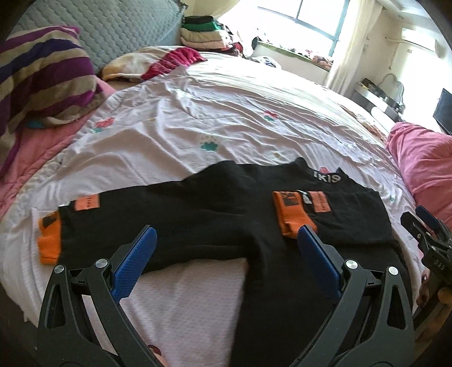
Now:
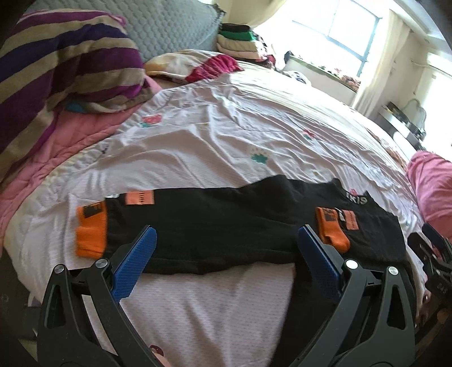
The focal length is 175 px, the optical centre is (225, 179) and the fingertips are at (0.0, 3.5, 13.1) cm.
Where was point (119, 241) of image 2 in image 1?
[69, 246]
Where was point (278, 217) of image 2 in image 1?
[223, 208]
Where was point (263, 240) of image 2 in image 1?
[202, 235]
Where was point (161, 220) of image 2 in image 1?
[105, 222]
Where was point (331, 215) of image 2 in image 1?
[292, 198]
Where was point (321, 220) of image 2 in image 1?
[279, 205]
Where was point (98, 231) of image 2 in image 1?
[54, 239]
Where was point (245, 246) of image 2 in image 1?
[182, 242]
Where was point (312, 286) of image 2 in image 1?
[265, 284]
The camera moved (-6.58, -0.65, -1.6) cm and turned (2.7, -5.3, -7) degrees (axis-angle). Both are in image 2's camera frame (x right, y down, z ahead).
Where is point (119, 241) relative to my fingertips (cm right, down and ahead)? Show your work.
Same point in image 1: (69, 246)
Lens distortion: too large to triangulate
Depth by eye ~ 17.2 cm
Right of the camera ~ -12.8 cm
Down from the camera ~ 7.4 cm
From the fingertips = (right, down, depth) - fingertips = (-12.8, 7.4, 17.2) - (0.0, 3.5, 13.1) = (-12.8, 3.9, 4.1) cm
Would the fingertips close on that exact spot? no
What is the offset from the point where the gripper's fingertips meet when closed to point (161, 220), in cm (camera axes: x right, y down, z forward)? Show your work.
Same point in image 1: (105, 222)
Lens distortion: too large to triangulate
Depth by eye ~ 21.4 cm
Right of the camera ~ -8.5 cm
Down from the camera ~ 5.3 cm
From the fingertips = (right, down, depth) - fingertips = (-8.5, 5.3, 21.4) - (0.0, 3.5, 13.1) = (-8.5, 1.8, 8.3) cm
Would the fingertips close on that exact spot? no
